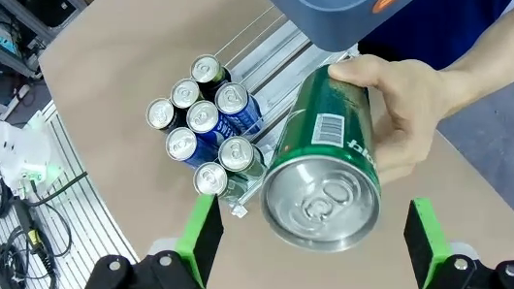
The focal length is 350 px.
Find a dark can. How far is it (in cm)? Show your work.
Pixel: (236, 103)
Endpoints: (229, 119), (252, 97)
Span in pixels = sqrt((252 - 229)**2 + (119 - 97)**2) = 32 px
Actual span ~ 5.0 cm
Distance from the camera = focal length * actual span / span in pixels = 350 * 5.0 / 32 = 54.7 cm
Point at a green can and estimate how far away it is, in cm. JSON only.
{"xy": [318, 181], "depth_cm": 18.9}
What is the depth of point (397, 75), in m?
0.263
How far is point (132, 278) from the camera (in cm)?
8.8
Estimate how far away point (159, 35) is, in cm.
73.5
